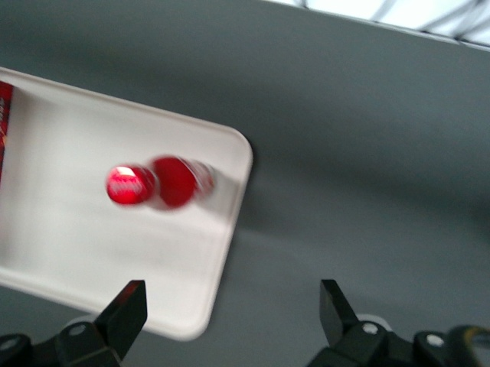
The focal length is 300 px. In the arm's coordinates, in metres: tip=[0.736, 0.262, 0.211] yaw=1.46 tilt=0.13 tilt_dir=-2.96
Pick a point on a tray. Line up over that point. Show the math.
Tray: pixel (68, 252)
Spot straight below the gripper: (248, 225)
Error right in the image ~ -0.232 m
Error up in the image ~ -0.033 m
Image right, in the arm's axes = (cos(yaw), sin(yaw)) = (cos(1.46), sin(1.46)) = (0.111, 0.994)
Image up, in the arm's axes = (-sin(yaw), cos(yaw)) = (-0.994, 0.111)
Move = error right * image right + error up * image up = -0.232 * (0.111, 0.994) + (-0.033) * (-0.994, 0.111) = (0.007, -0.234) m
New position = tip + move = (0.736, 0.262) + (0.007, -0.234) = (0.743, 0.028) m
Distance to move = sqrt(0.007**2 + (-0.234)**2) = 0.234 m
Lined up already (within 0.02 m)? 0.234 >= 0.02, so no
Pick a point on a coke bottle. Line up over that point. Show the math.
Coke bottle: pixel (158, 184)
Spot straight below the gripper: (248, 225)
Error right in the image ~ -0.058 m
Error up in the image ~ 0.053 m
Image right, in the arm's axes = (cos(yaw), sin(yaw)) = (cos(1.46), sin(1.46)) = (0.111, 0.994)
Image up, in the arm's axes = (-sin(yaw), cos(yaw)) = (-0.994, 0.111)
Move = error right * image right + error up * image up = -0.058 * (0.111, 0.994) + 0.053 * (-0.994, 0.111) = (-0.059, -0.052) m
New position = tip + move = (0.736, 0.262) + (-0.059, -0.052) = (0.677, 0.210) m
Distance to move = sqrt((-0.059)**2 + (-0.052)**2) = 0.079 m
Lined up already (within 0.02 m)? 0.079 >= 0.02, so no
